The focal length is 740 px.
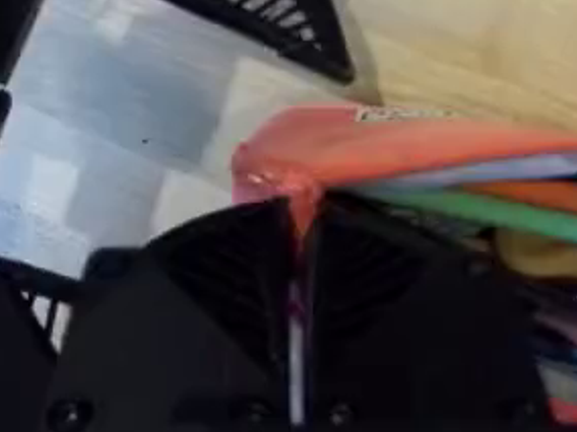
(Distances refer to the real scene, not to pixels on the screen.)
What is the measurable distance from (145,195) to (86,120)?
4.6cm

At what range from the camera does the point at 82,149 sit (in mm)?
344

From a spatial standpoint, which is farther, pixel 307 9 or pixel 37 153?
pixel 37 153

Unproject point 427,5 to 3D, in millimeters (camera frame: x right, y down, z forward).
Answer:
(61, -93, 320)

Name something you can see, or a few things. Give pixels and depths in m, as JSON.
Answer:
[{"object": "green pen", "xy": [537, 220], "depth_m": 0.249}]

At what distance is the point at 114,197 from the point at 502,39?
0.186m

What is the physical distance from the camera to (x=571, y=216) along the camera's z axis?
0.251 metres

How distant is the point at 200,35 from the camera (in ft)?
1.103

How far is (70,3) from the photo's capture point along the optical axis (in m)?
0.347

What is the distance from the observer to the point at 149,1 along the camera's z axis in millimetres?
341

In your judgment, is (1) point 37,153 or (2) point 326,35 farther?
(1) point 37,153

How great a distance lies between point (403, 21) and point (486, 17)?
0.036 m

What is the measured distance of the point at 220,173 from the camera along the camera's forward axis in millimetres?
333

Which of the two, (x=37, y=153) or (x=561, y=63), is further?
(x=37, y=153)

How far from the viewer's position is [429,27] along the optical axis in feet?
1.048

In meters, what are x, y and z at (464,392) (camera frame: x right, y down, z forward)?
(0.028, 0.028, 0.123)

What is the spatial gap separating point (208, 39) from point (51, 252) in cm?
12.2

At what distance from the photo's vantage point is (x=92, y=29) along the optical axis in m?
0.345
